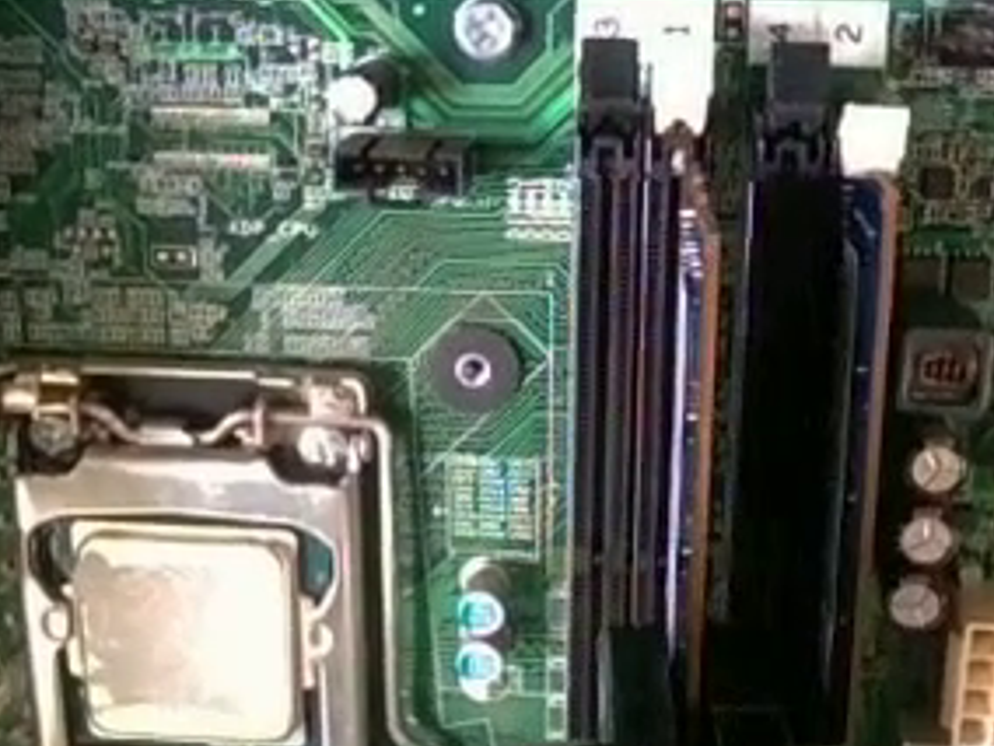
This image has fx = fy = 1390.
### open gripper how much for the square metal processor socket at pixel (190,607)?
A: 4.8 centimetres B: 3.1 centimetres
B

